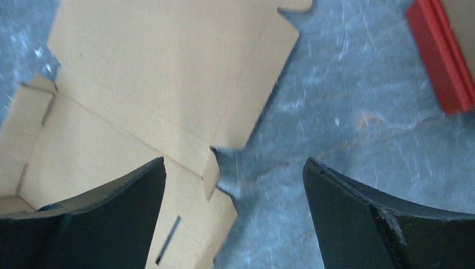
Question: How far is the box at pixel [172, 64] from the end effector fingertips (cm)?
Answer: That's about 13.2 cm.

